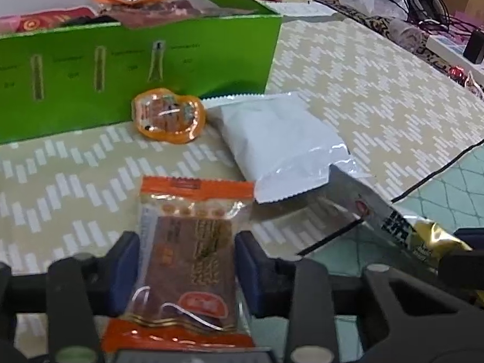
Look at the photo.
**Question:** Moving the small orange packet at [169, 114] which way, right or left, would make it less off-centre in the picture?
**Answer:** right

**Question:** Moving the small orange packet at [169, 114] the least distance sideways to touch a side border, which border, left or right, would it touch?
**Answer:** left

